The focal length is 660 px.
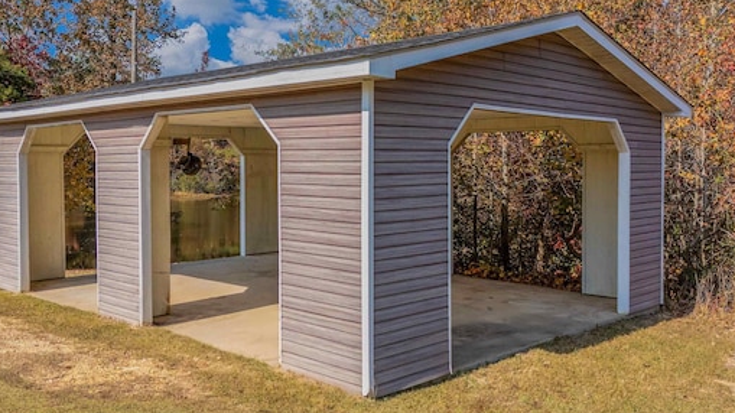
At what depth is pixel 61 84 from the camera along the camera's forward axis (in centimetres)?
1374

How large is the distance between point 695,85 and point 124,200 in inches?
295

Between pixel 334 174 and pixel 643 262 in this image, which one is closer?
pixel 334 174

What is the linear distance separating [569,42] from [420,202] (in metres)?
2.69

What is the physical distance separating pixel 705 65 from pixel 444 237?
6125 mm

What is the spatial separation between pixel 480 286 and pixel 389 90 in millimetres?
5064

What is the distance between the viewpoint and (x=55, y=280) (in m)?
9.41

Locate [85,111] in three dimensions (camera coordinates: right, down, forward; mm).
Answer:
(-3136, -1053, 7281)

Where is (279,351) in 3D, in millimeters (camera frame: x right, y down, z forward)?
(-715, 1177, 5358)

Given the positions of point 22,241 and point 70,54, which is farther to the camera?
point 70,54

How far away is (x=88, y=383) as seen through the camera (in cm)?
486

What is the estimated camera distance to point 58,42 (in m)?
15.9

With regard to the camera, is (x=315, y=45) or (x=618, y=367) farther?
(x=315, y=45)

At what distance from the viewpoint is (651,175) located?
7.78 m

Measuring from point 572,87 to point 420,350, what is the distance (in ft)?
10.6

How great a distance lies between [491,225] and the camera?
10.7m

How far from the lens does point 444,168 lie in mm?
5107

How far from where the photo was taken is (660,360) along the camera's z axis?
5.76 meters

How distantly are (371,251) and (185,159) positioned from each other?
7.93m

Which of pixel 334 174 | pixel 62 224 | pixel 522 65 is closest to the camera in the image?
pixel 334 174

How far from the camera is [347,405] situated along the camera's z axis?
4.44 meters

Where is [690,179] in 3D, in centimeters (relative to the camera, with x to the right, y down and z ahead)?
(426, -35, 887)

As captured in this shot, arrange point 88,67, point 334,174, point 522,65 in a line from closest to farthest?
1. point 334,174
2. point 522,65
3. point 88,67
